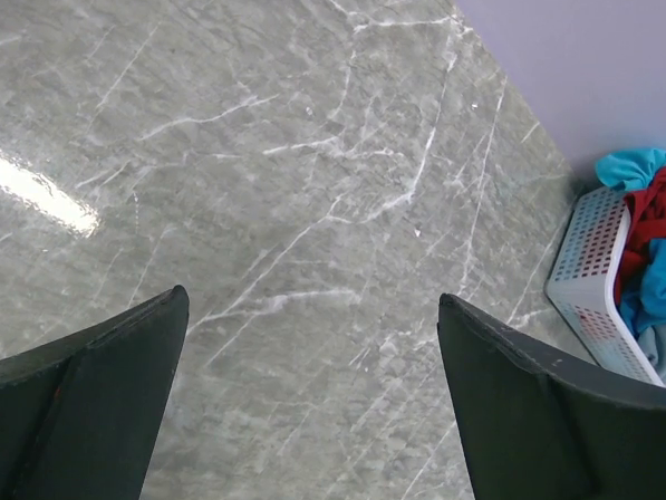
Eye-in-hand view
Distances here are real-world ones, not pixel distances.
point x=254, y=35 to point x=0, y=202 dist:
24 cm
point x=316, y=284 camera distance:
40 cm
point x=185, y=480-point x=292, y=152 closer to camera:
point x=185, y=480
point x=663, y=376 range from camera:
62 cm
